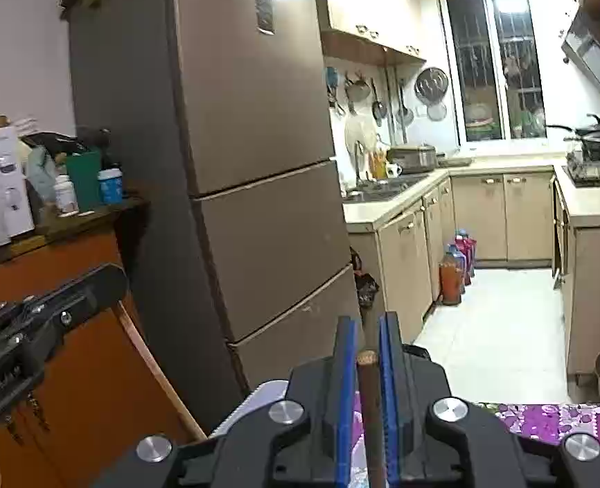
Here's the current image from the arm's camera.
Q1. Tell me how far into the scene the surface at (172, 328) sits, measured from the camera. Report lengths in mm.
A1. Somewhere near 1125 millimeters.

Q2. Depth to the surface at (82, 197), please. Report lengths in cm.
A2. 90.4 centimeters or so.

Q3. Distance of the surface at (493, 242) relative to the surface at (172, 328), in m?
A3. My estimate is 2.579 meters.

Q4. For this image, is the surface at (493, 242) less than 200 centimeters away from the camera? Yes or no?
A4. no

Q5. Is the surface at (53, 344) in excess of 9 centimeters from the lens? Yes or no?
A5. yes

